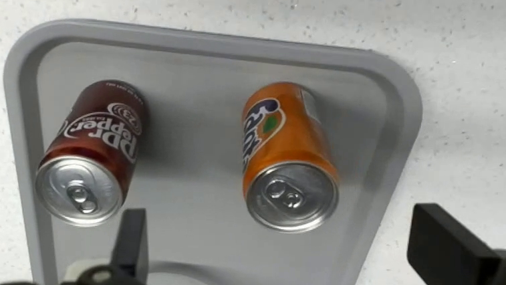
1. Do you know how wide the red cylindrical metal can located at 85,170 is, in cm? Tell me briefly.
About 5.2 cm across.
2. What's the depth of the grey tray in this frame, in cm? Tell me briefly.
It's about 46.8 cm away.
